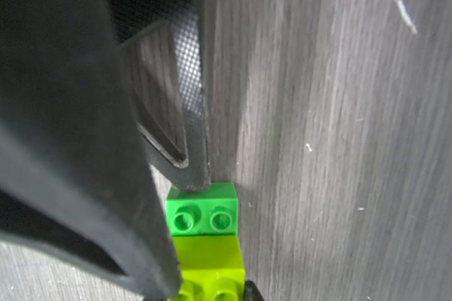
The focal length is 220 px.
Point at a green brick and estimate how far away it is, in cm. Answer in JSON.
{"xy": [199, 214], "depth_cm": 9.7}
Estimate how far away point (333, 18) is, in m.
0.09
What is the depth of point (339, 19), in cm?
9.0
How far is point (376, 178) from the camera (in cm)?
10.7
